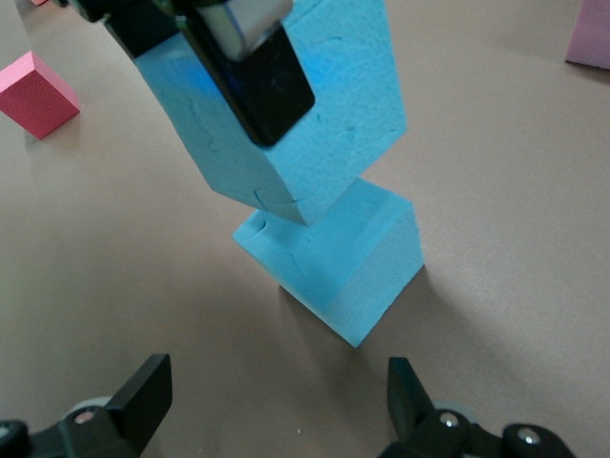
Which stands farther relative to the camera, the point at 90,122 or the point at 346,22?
the point at 90,122

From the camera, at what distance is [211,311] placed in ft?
0.749

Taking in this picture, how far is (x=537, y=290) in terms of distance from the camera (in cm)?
17.3

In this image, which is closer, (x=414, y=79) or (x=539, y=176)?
(x=539, y=176)

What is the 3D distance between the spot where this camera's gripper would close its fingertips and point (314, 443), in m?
0.043

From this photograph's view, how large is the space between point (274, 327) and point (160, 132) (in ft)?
0.777

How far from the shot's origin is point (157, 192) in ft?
0.997

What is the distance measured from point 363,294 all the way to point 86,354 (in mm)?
198

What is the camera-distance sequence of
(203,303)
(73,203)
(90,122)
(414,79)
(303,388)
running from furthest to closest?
(90,122), (73,203), (414,79), (203,303), (303,388)

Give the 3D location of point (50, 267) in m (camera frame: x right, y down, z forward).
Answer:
(-0.212, 0.031, 0.302)

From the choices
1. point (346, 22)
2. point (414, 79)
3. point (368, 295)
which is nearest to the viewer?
point (346, 22)

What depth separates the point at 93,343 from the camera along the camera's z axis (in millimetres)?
246

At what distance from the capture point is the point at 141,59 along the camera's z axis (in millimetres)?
122

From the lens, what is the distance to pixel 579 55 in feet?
0.746

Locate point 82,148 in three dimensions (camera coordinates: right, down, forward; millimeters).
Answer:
(-235, -86, 383)

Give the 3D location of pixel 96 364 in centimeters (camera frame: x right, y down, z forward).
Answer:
(-13.7, 8.7, 23.7)

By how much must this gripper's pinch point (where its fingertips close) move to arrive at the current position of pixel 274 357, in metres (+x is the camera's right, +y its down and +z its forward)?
(-0.007, 0.009, 0.036)

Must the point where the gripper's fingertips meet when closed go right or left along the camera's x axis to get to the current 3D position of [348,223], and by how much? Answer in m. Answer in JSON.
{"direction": "right", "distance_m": 0.028}

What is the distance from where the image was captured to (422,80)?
26.9 centimetres

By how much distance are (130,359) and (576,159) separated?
0.939ft

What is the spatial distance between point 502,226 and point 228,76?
166 mm

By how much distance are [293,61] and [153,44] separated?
0.181 ft

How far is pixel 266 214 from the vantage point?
171 mm

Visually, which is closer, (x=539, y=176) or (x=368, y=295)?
(x=368, y=295)

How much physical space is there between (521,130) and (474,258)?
0.091 m

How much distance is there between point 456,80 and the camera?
0.845 feet

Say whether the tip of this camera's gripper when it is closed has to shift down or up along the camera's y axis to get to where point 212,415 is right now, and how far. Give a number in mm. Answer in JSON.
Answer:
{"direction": "down", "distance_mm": 39}
